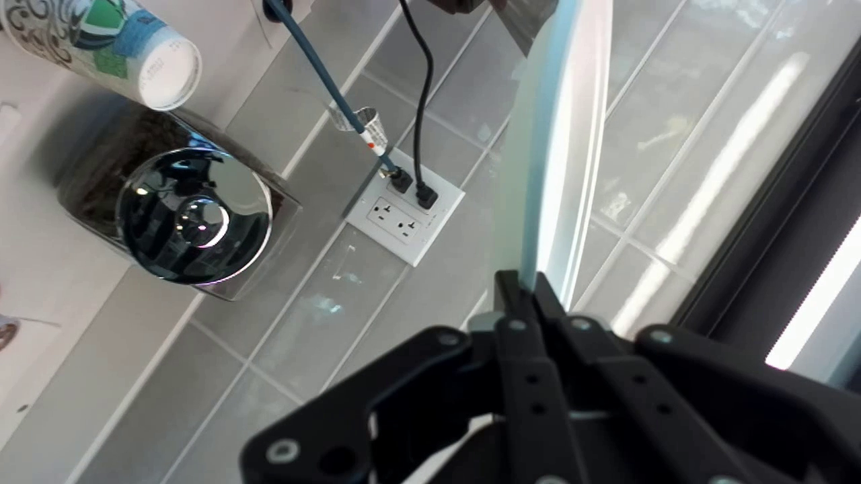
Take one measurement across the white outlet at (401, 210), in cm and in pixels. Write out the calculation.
Real size ≈ 11.6 cm
Edge pixels: (380, 243), (429, 170)
Size in pixels = √((429 − 380)² + (243 − 170)²) = 88 px
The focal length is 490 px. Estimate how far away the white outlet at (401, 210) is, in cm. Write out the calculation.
Distance from the camera = focal length × real size / size in pixels = 490 × 11.6 / 88 = 64.6 cm
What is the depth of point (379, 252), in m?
0.646
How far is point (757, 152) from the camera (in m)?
0.616
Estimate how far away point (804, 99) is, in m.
0.617
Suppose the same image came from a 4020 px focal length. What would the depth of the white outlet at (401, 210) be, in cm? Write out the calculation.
Distance from the camera = focal length × real size / size in pixels = 4020 × 11.6 / 88 = 529.9 cm
